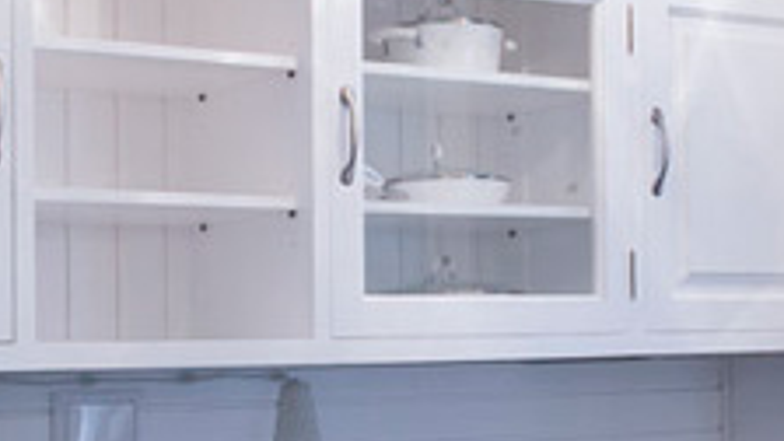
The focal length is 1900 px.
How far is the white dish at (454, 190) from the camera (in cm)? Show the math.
Edge pixels: (383, 192), (509, 192)
Actual span ≈ 20.8 cm
Span in the image = 509 − 383 = 126 px
Distance from the camera = focal length × actual span ÷ span in the image = 1900 × 20.8 ÷ 126 = 313.7 cm
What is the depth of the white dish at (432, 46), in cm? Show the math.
Edge pixels: (376, 39), (504, 50)
Actual span ≈ 21.2 cm
Span in the image = √((504 − 376)² + (50 − 39)²) = 128 px
Distance from the camera = focal length × actual span ÷ span in the image = 1900 × 21.2 ÷ 128 = 314.7 cm
